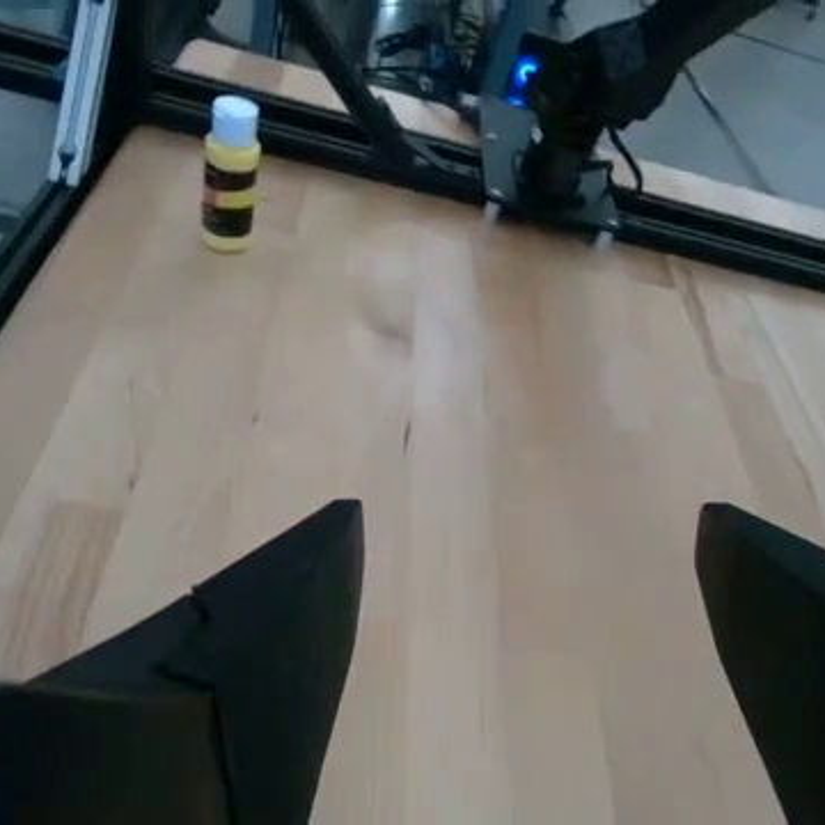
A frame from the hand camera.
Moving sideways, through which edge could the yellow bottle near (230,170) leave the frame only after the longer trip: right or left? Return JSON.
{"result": "right"}

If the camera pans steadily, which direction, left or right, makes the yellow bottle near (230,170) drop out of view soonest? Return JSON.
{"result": "right"}

